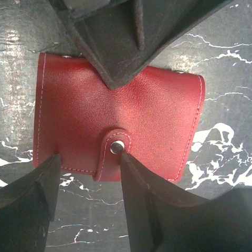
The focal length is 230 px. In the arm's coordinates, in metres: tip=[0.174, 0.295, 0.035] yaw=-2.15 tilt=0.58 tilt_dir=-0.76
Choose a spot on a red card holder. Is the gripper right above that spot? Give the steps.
Red card holder: pixel (117, 110)
Where the gripper would land: (90, 157)
Offset right in the image ≈ 0.017 m
Offset up in the image ≈ 0.031 m
Image right, in the arm's axes = (cos(yaw), sin(yaw)) = (cos(-2.15), sin(-2.15)) = (-0.547, -0.837)
Image up, in the arm's axes = (-sin(yaw), cos(yaw)) = (0.837, -0.547)
Move = offset right × image right + offset up × image up = 0.017 × (-0.547, -0.837) + 0.031 × (0.837, -0.547) = (0.017, -0.031) m
New position = tip + move = (0.174, 0.295) + (0.017, -0.031) = (0.191, 0.264) m
Length of the move = √(0.017² + (-0.031)²) = 0.035 m
Lined up (within 0.02 m)? 0.035 ≥ 0.02, so no
